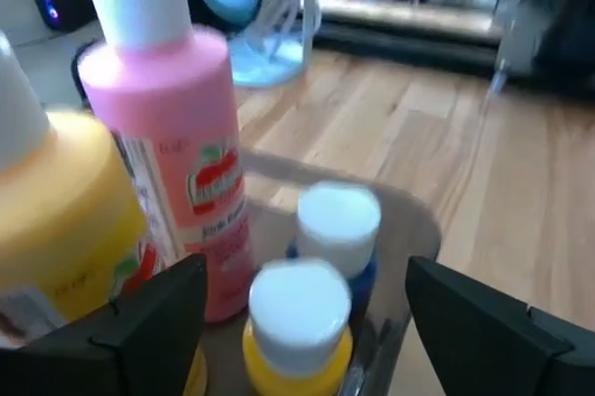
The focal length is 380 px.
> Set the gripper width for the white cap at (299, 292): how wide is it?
About 2.5 cm.
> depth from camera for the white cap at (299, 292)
About 10.2 cm.
